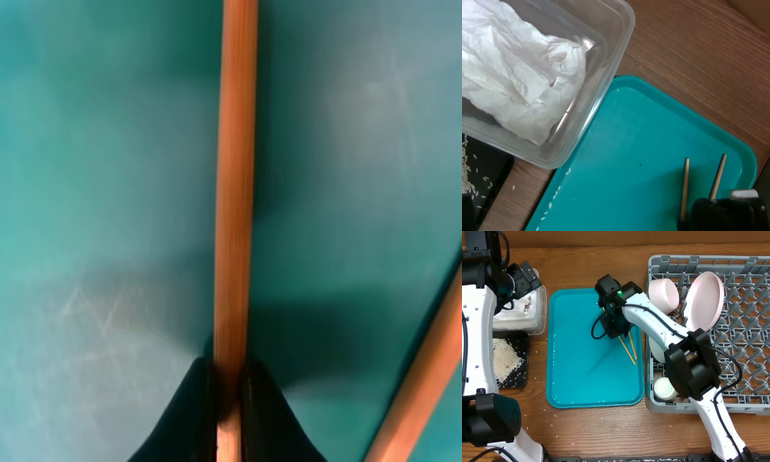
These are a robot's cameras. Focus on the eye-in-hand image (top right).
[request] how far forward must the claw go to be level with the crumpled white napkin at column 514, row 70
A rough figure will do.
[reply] Around 18 cm forward.
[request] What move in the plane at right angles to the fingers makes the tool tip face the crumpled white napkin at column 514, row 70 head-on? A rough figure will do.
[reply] Roughly 8 cm left and 2 cm up.
